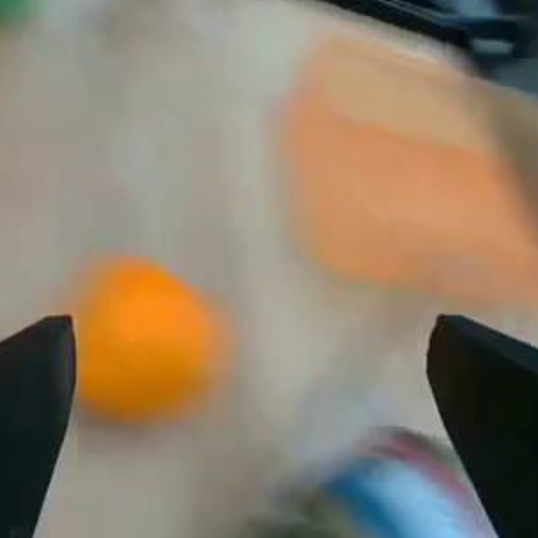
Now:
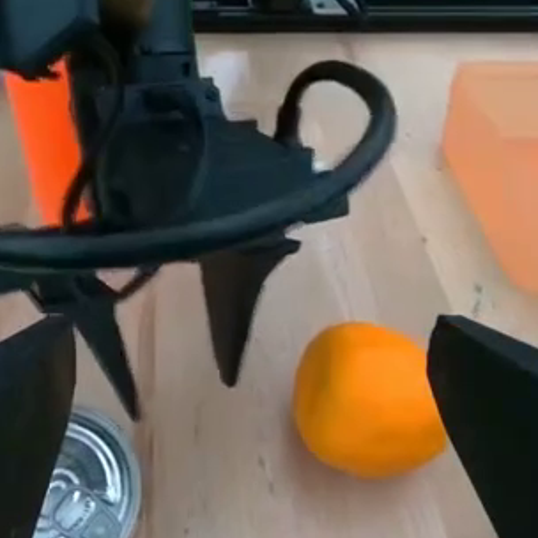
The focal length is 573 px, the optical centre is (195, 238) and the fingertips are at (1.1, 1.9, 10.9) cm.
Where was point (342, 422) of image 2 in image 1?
[110, 354]
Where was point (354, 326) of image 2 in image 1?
[138, 263]
